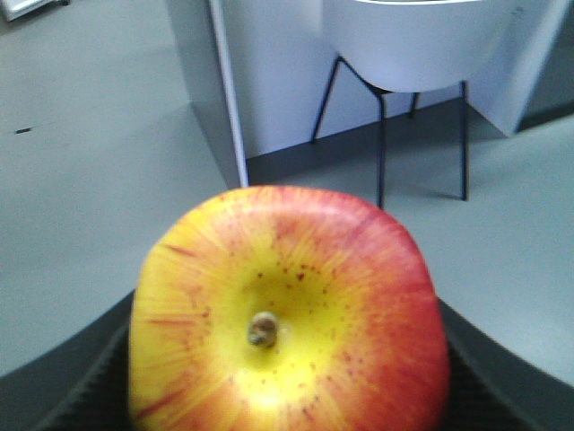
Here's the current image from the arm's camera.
Work out how far the surface at x=157, y=252 is from the camera's viewpoint. Measure in centimeters. Tell me briefly. Answer: 10 cm.
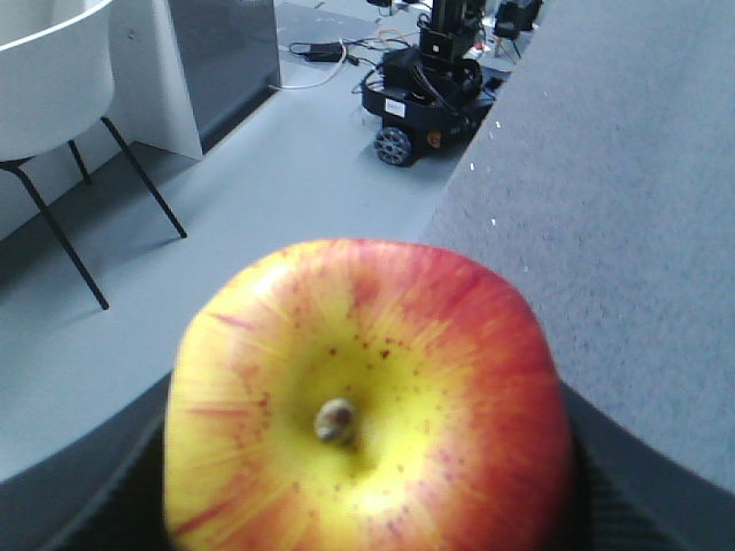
Work out how far the surface at x=451, y=24 is from the camera's viewpoint. Measure in centimeters. Tell me briefly. Answer: 212 cm.
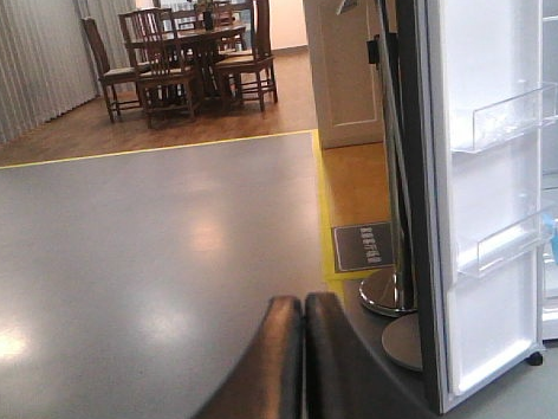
Work out how far the surface at x=315, y=251 is from the camera's viewpoint. Measure in centimeters. Tell me briefly. Answer: 229 cm.
